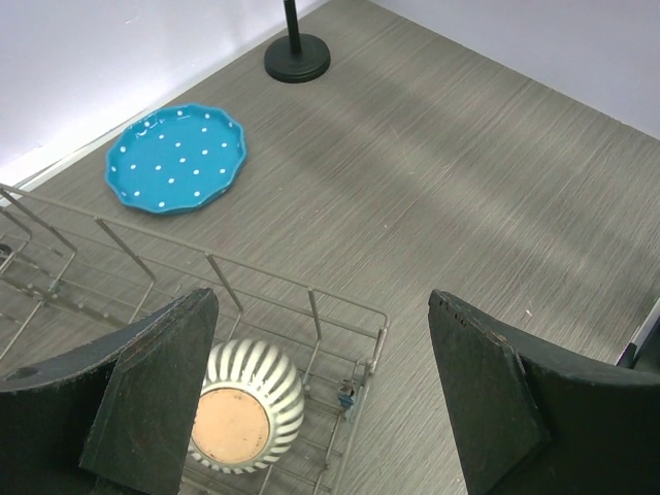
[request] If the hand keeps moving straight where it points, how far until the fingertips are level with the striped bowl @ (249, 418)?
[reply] 1.0 cm more.
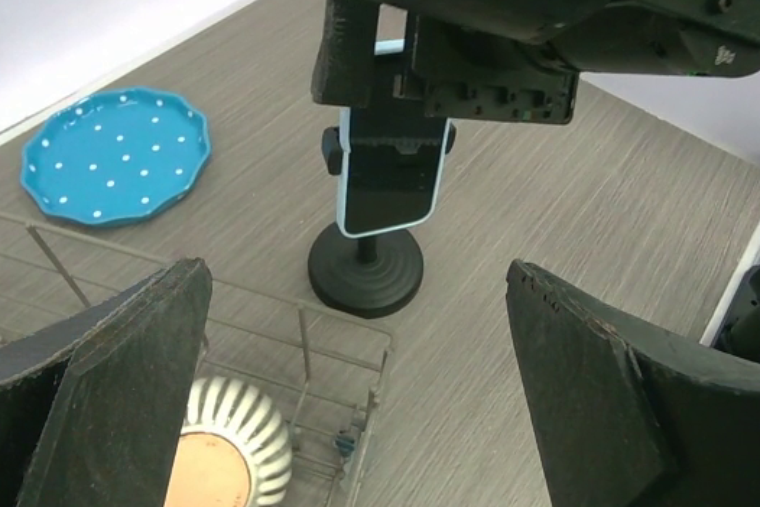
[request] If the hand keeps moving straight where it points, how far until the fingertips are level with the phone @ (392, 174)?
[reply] 18.6 cm more.
